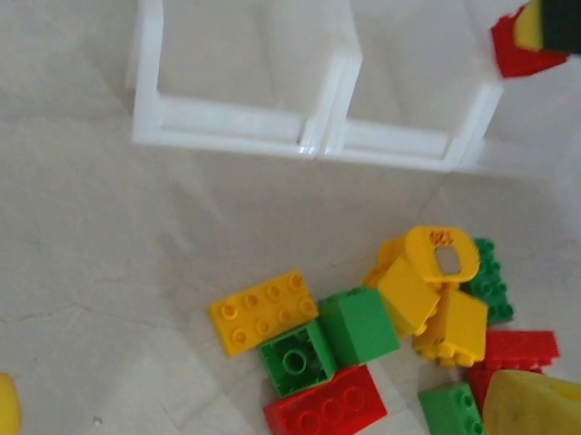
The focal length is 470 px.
### From the viewpoint of someone looking back toward the camera, is the small green brick located at (452, 416) right of the yellow two-by-four brick located at (275, 306)?
No

### If a box is put right beside the small green brick located at (452, 416) on its right-hand side in the picture, is it horizontally closer to the yellow two-by-four brick located at (275, 306) than the small green brick located at (452, 416) is?
No

